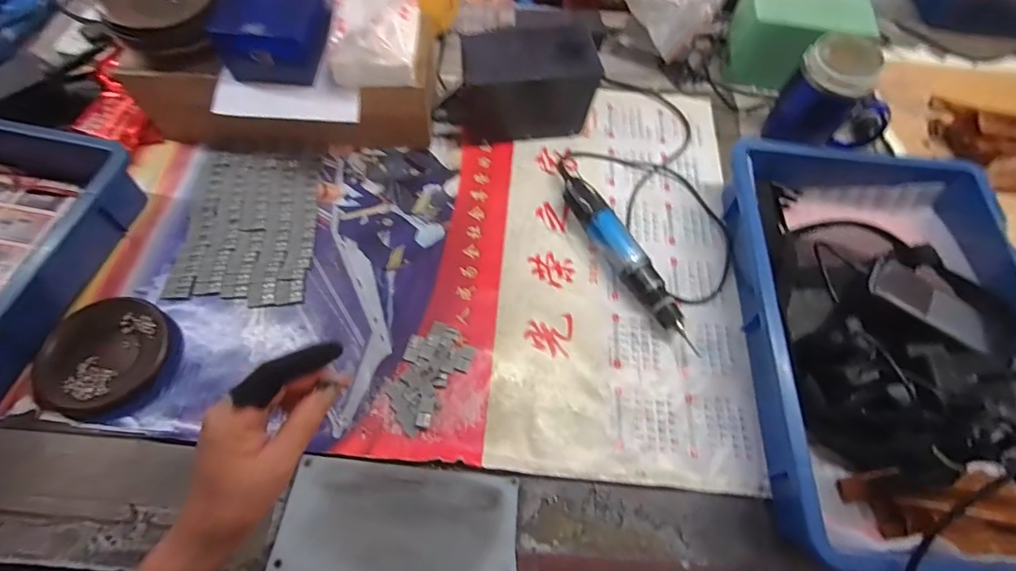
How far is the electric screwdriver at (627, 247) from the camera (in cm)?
54.7
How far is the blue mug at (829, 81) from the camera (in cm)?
59.9
